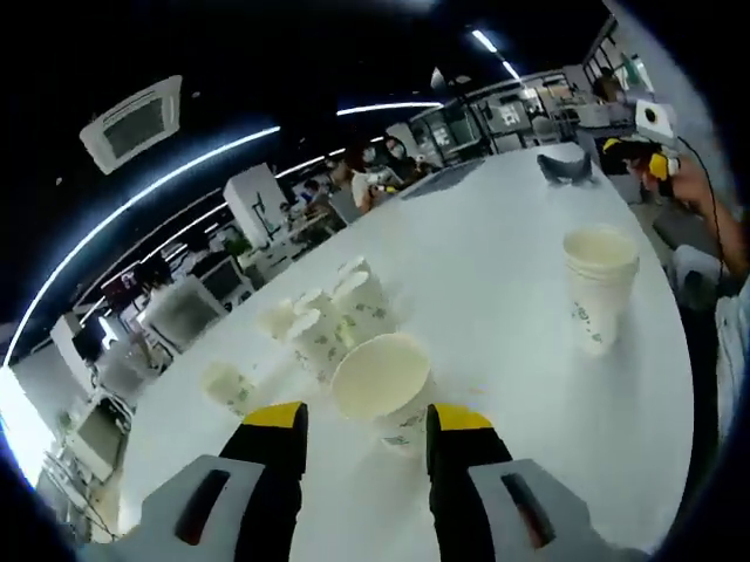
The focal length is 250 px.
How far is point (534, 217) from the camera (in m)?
0.412
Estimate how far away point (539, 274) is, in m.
0.280
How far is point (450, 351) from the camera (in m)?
0.253
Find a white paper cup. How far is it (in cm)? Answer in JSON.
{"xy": [313, 336], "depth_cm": 26.0}
